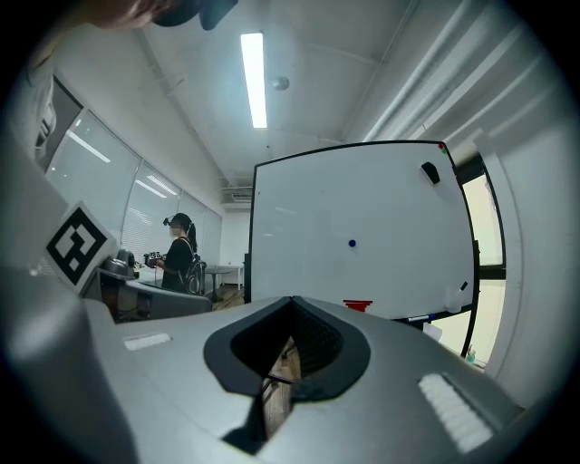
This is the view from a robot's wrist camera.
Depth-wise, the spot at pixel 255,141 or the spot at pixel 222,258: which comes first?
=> spot at pixel 255,141
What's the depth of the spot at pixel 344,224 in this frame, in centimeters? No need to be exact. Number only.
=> 61
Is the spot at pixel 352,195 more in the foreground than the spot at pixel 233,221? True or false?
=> true
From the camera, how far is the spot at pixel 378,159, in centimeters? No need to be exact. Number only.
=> 58
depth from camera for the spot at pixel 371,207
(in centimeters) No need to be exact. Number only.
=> 57
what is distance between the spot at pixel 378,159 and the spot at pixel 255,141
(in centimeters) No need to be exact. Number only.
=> 277
